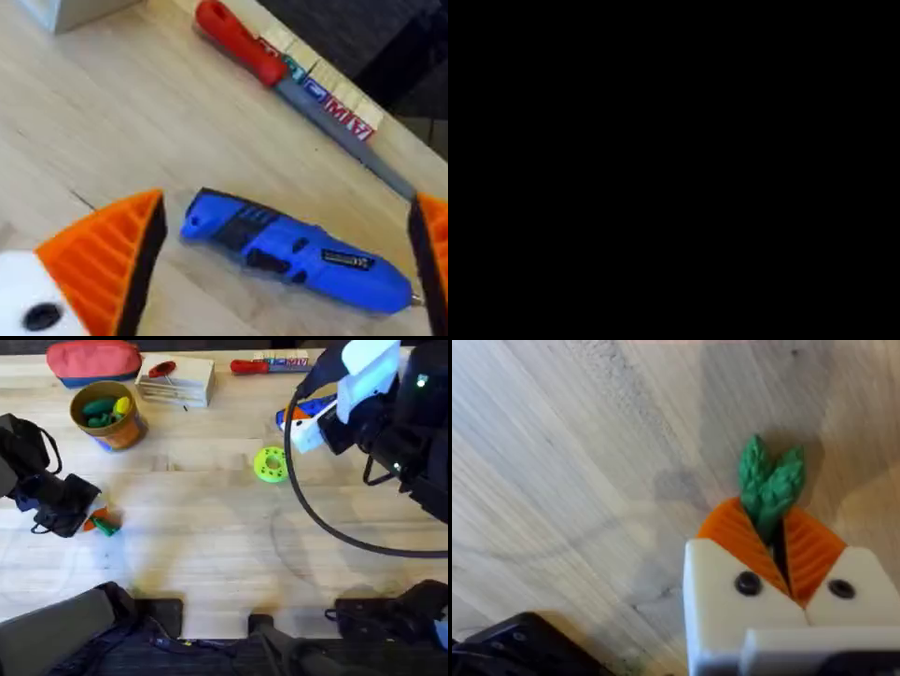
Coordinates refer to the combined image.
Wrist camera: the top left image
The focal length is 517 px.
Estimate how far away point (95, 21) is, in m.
0.456
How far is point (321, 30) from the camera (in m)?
2.150
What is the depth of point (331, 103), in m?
0.525
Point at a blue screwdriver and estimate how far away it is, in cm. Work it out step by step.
Position in the image: (298, 256)
Edge pixels: (185, 209), (411, 295)
Size in pixels = sqrt((411 - 185)**2 + (295 - 209)**2) = 242 px
Physical size ~ 19.8 cm
Distance from the camera = focal length * physical size / size in pixels = 517 * 19.8 / 242 = 42.3 cm
